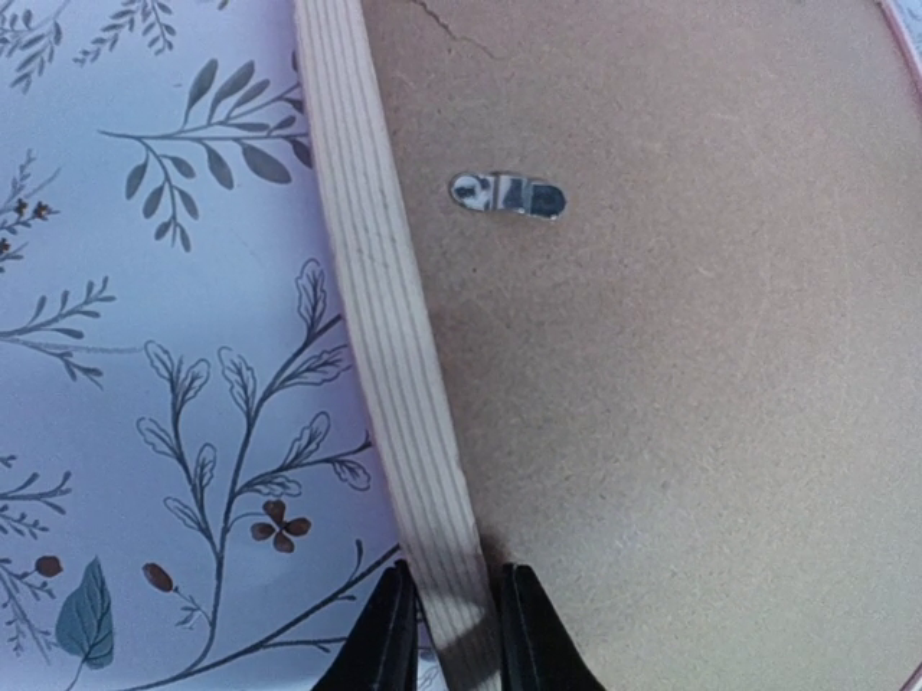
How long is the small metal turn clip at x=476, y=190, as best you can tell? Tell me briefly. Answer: Maybe 0.025 meters.
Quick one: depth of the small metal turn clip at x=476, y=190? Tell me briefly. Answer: Roughly 0.099 meters from the viewpoint.
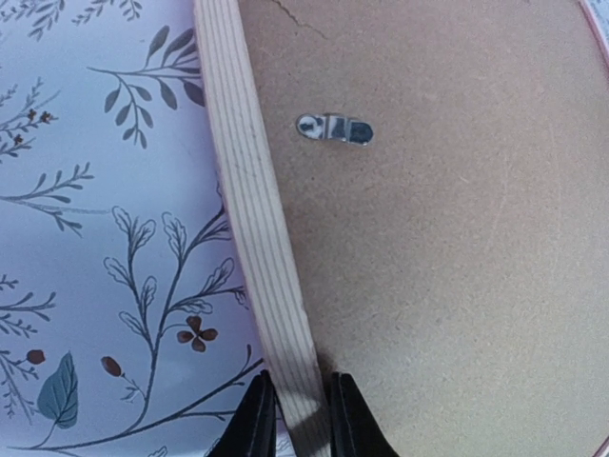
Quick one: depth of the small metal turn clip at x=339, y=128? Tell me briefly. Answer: Roughly 0.102 meters from the viewpoint.
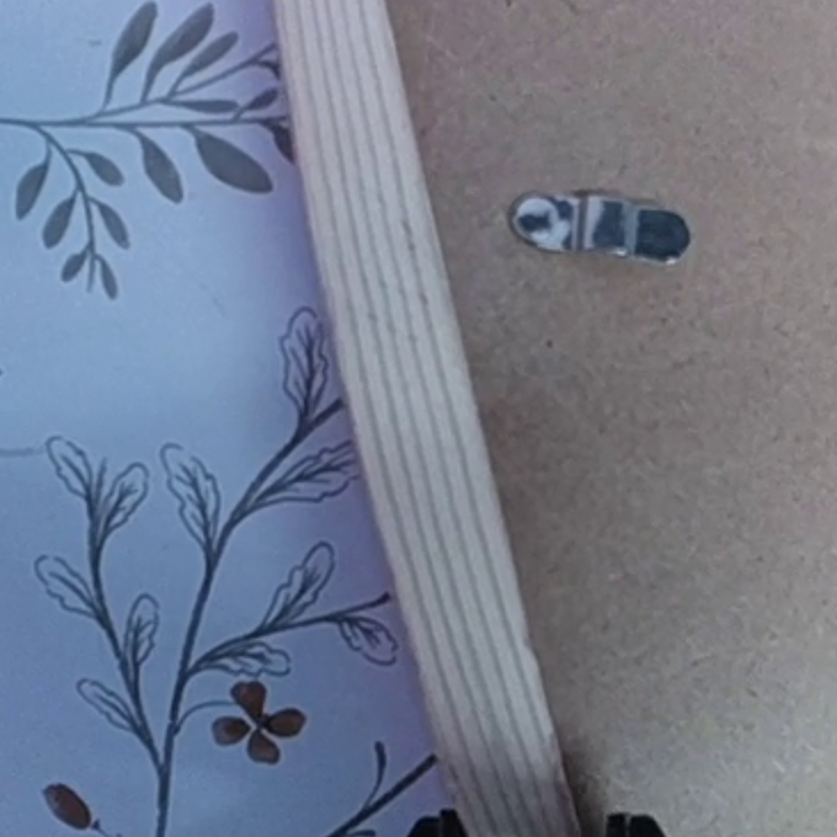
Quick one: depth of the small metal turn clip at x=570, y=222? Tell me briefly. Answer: Roughly 0.097 meters from the viewpoint.
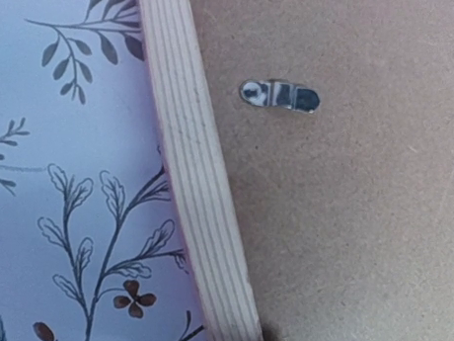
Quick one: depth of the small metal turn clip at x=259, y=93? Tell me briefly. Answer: Roughly 0.101 meters from the viewpoint.
